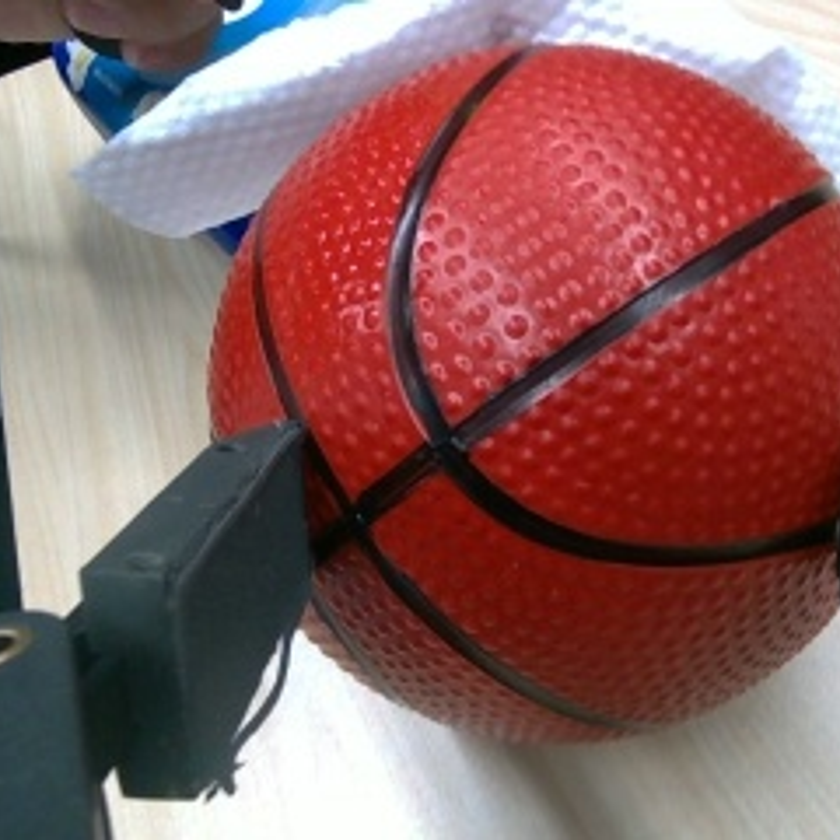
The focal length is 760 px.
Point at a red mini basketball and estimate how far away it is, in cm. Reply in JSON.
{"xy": [561, 316], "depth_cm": 8.3}
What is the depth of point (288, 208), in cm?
9.9
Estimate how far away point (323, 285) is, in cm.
9.1
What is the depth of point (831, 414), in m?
0.09
